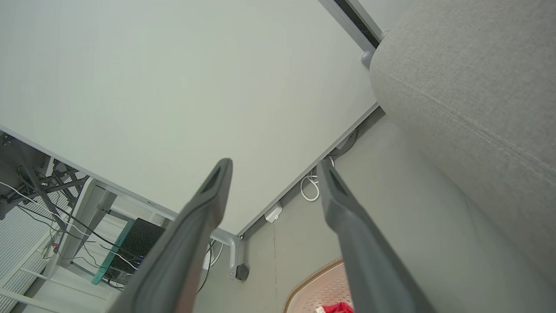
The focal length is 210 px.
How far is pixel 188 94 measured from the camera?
26.56 inches

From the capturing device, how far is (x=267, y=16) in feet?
1.910

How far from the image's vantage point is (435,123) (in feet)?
0.808

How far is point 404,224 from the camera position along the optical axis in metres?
0.522

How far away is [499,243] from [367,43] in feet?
1.935

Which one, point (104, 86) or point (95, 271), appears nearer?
point (104, 86)

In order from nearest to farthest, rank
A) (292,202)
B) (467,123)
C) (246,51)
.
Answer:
(467,123)
(246,51)
(292,202)

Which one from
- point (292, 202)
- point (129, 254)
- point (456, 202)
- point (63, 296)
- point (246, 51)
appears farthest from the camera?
point (63, 296)

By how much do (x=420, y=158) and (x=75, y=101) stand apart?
3.470 ft

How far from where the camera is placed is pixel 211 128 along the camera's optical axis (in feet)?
2.428

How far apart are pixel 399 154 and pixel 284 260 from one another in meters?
0.549

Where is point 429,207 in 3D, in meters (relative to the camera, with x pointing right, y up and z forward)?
(0.367, -0.125, 0.495)

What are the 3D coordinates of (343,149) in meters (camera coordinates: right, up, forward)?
(0.275, 0.021, 0.862)

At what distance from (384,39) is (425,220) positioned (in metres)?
0.414

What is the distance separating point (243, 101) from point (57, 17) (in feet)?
1.797

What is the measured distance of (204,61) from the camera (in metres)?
0.627

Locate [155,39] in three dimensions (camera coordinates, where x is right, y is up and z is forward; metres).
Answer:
(-0.341, 0.324, 0.585)

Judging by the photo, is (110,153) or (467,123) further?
(110,153)

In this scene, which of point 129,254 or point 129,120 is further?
point 129,254

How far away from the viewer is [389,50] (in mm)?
356

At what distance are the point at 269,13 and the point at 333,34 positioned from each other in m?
0.197

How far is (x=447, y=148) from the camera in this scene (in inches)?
9.50

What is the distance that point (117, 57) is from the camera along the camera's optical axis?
23.55 inches
